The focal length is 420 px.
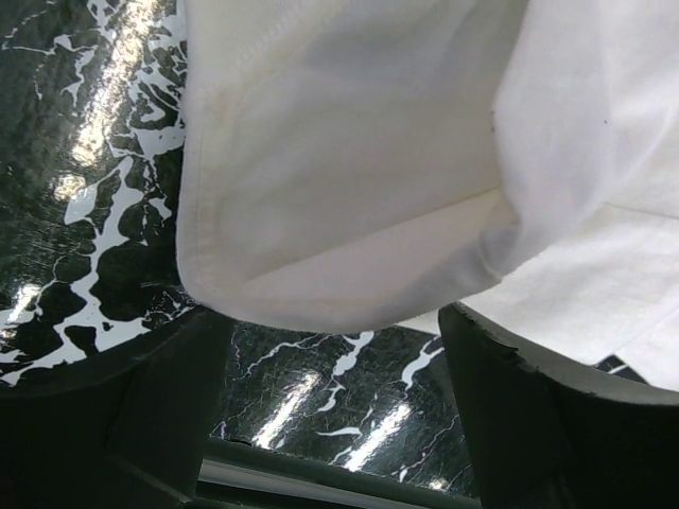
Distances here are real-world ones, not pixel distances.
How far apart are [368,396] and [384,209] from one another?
0.322 ft

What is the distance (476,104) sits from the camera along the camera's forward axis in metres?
0.13

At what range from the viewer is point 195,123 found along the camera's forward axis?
118mm

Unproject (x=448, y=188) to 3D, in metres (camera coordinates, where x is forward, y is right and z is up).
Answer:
(0.138, 0.036, 0.023)

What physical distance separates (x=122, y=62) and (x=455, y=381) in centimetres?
13.4

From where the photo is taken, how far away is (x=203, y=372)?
4.70 inches

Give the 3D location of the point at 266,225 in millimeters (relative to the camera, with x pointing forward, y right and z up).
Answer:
(135, -24, 11)

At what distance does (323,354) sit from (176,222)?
8.1 cm

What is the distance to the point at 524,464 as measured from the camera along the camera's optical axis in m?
0.08

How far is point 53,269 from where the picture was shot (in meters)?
0.13

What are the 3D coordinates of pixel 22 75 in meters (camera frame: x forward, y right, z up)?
(0.107, -0.083, 0.048)

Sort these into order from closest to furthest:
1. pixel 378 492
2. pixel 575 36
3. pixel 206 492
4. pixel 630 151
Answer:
pixel 575 36 → pixel 630 151 → pixel 206 492 → pixel 378 492

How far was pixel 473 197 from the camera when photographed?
13.8 cm

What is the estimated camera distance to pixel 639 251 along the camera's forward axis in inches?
6.08

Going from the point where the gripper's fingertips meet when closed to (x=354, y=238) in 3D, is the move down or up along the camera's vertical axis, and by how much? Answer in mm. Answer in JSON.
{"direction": "up", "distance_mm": 26}

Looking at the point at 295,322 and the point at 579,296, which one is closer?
the point at 295,322

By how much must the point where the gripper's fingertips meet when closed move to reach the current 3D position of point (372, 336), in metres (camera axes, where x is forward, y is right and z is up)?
(0.026, 0.015, -0.014)

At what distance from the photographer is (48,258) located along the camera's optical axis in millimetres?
132

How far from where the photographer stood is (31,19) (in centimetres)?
10.2

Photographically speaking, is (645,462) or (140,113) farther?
(140,113)

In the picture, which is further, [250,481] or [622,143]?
[250,481]

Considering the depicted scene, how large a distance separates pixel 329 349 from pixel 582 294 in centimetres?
10.2

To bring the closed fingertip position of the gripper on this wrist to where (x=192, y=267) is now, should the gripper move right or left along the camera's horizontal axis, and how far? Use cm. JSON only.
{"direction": "left", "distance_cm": 4.7}

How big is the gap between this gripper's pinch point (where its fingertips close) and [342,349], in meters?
0.03

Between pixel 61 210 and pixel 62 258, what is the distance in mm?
17

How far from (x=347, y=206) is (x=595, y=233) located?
0.09 meters

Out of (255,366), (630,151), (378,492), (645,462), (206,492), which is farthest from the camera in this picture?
(378,492)
